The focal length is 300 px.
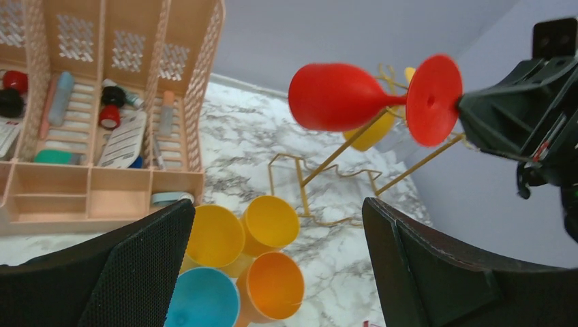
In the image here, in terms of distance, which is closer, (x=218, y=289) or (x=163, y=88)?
(x=218, y=289)

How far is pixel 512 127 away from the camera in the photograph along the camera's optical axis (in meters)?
0.272

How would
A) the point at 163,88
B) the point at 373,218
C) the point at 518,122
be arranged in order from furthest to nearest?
1. the point at 163,88
2. the point at 518,122
3. the point at 373,218

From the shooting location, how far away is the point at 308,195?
714 mm

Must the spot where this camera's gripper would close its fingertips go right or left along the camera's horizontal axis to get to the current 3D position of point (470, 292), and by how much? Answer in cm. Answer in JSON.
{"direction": "right", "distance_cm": 4.5}

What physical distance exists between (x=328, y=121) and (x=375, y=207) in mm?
214

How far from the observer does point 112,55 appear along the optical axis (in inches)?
21.66

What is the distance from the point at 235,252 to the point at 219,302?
6.4 cm

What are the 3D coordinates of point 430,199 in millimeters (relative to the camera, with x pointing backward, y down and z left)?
(-964, 106, -454)

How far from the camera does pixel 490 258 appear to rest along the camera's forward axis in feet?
0.240

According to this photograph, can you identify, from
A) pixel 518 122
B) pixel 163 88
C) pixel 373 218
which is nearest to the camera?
pixel 373 218

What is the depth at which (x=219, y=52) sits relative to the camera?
74.5 cm

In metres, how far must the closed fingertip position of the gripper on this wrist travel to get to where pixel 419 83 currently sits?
0.157

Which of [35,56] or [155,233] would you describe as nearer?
[155,233]

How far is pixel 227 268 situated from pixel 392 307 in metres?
0.364

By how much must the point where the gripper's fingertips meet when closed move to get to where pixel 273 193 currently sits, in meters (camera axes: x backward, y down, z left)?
(-0.513, 0.041, 0.033)

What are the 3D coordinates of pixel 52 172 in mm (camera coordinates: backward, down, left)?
(-400, 7, 328)

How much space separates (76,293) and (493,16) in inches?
42.25

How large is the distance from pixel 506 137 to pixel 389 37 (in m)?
0.633

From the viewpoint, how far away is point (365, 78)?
29.9cm

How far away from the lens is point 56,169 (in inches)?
15.69

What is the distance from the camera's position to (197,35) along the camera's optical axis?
0.548 m

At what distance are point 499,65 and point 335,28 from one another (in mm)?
487

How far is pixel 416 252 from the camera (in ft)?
0.288

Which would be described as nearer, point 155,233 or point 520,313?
point 520,313

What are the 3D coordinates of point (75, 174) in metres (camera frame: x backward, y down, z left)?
(-0.417, 0.011, 0.309)

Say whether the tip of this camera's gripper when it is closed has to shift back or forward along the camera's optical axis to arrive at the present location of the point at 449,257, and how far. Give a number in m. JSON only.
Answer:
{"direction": "back", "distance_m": 0.075}
